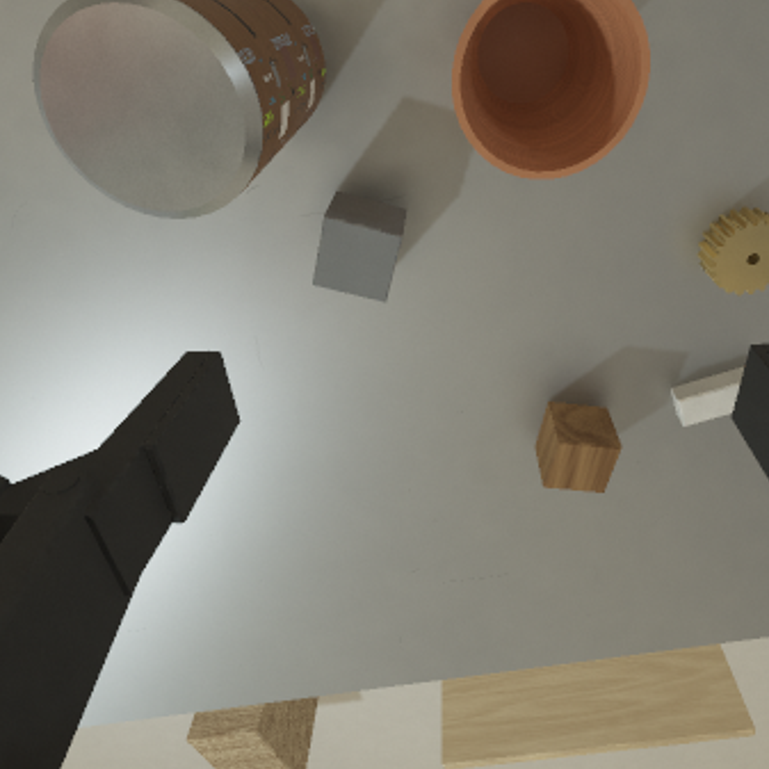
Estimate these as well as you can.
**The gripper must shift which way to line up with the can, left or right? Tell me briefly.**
left

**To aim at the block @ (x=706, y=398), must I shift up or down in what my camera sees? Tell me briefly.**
Nudge it down.

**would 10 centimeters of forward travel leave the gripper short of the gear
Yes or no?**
yes

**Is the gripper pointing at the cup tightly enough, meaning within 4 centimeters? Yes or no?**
no

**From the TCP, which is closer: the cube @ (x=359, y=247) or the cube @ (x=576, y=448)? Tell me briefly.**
The cube @ (x=359, y=247) sits closer.

